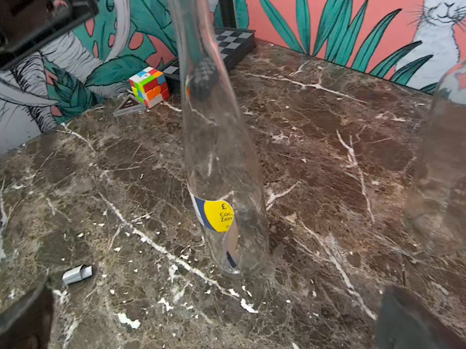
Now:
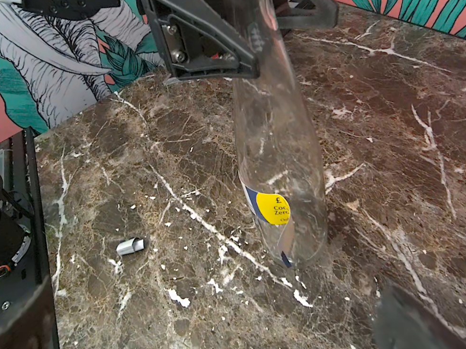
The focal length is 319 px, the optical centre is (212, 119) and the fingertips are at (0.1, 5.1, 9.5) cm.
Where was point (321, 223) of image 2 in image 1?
[264, 235]
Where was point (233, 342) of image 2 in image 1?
out of view
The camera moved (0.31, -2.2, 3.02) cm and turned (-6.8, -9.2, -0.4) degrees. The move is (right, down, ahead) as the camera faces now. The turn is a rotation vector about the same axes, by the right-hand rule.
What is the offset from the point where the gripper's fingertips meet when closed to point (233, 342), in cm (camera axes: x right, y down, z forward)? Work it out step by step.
Match in image 1: out of view, so can't triangulate
Depth ≈ 31.4 cm
Right of the camera ≈ 2.1 cm
Down from the camera ≈ 20.5 cm
Offset = (right, down, depth) - fingertips = (2.1, 20.5, 31.4) - (0.1, 5.1, 9.5) = (2.0, 15.4, 21.9) cm
Between the fingers? no
